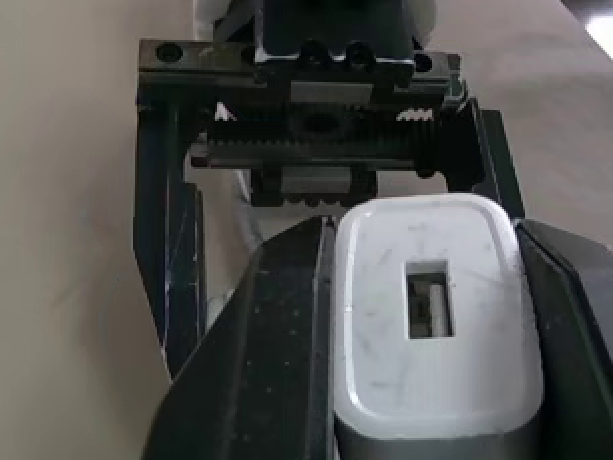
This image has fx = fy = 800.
[INFO] sensor-to-white charger located at (433, 406) distance (centimetres): 8
[INFO] camera-to-spot at (587, 117) distance (centimetres): 28
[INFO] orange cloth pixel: No orange cloth in this image.
